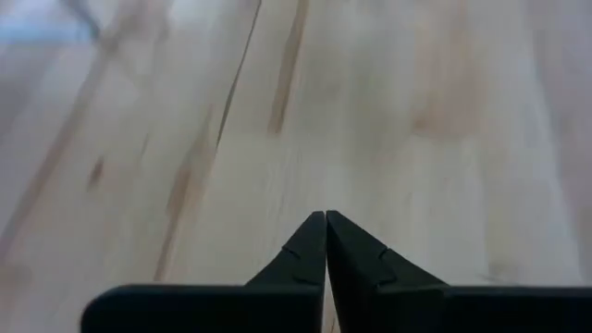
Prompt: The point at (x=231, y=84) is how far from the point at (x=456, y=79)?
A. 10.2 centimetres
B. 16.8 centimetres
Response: B

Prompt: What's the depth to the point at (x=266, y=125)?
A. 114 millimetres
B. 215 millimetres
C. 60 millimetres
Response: B

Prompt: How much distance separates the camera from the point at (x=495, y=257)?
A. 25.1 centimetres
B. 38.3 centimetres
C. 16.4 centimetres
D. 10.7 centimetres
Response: C

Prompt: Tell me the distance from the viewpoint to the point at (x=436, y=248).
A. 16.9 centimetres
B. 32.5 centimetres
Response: A

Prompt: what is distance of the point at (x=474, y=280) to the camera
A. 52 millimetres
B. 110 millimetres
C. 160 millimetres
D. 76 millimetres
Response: C

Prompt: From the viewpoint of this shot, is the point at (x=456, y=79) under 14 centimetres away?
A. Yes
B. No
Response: B

